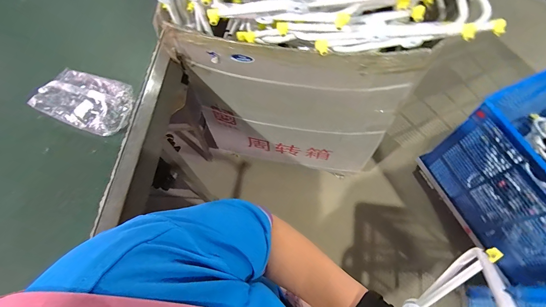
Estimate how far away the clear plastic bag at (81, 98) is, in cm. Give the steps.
Edges: (38, 88), (129, 119)
Physical span ≈ 26.7 cm
Span in the image = √((129 - 38)² + (119 - 88)²) = 96 px
Focal length ≈ 280 px
Distance = focal length × physical span / span in the image = 280 × 26.7 / 96 = 77.9 cm
